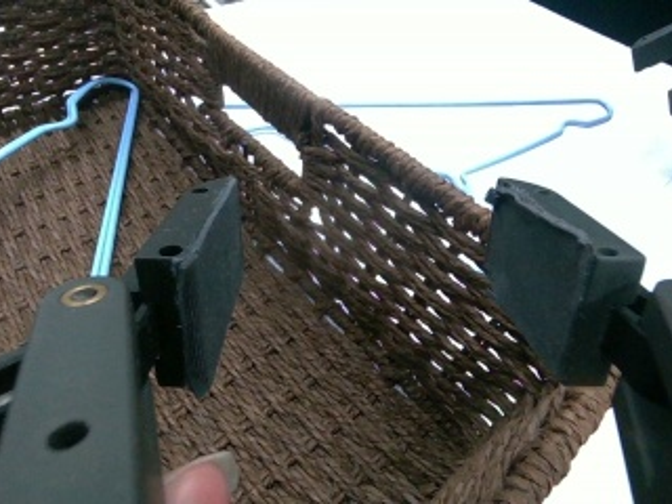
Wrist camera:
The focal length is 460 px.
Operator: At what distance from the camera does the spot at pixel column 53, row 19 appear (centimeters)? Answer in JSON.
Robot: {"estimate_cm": 31.1}
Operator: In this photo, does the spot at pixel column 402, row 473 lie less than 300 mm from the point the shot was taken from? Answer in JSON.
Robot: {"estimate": true}
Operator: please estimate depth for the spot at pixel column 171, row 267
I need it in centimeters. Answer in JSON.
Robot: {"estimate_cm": 7.6}
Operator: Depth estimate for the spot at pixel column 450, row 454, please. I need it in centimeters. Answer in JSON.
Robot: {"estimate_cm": 21.3}
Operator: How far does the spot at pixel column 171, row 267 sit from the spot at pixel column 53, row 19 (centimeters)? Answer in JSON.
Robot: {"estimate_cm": 33.1}
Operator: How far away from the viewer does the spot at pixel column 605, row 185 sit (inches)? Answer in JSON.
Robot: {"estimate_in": 14.4}
